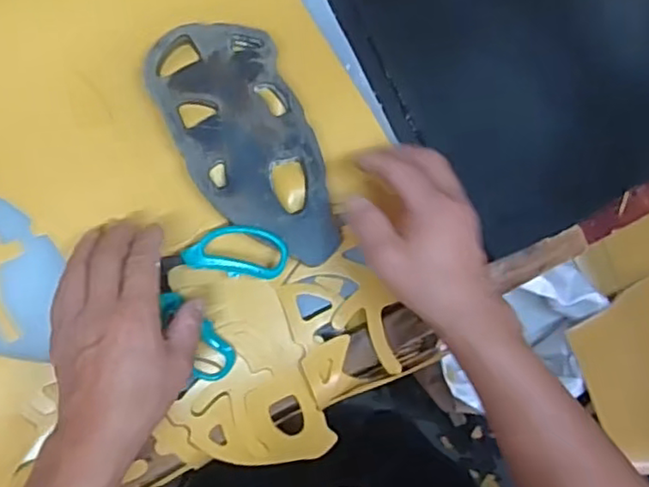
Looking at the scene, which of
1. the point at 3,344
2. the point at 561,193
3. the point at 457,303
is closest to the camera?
the point at 457,303

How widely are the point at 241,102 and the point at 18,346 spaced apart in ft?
0.893

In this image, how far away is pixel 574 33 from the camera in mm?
650

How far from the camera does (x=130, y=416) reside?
0.414 metres

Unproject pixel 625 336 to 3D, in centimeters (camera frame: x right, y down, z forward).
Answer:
(64.3, 19.9, 137.0)

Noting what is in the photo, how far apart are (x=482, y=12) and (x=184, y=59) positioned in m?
0.307

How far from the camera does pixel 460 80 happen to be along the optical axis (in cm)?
62.8

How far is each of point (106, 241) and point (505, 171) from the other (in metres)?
0.372

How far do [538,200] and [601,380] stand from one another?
0.936 meters

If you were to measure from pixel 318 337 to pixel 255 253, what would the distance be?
0.092 metres

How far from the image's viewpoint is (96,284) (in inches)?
17.97

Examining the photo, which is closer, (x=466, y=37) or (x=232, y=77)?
(x=232, y=77)

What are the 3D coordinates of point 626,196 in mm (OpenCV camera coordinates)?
(299, -46, 635)

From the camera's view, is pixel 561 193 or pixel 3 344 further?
pixel 561 193

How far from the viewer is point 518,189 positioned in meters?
0.614

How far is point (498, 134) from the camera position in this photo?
0.635 metres

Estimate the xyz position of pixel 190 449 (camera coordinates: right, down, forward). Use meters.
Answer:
(-0.113, 0.174, 0.539)

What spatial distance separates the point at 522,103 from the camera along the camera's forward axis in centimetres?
63.5

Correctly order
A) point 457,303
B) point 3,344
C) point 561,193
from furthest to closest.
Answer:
point 561,193 → point 3,344 → point 457,303

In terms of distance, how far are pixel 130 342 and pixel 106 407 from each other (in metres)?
0.044

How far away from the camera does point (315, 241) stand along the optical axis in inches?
21.29

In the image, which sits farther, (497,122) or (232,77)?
(497,122)

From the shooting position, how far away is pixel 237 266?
0.525 m
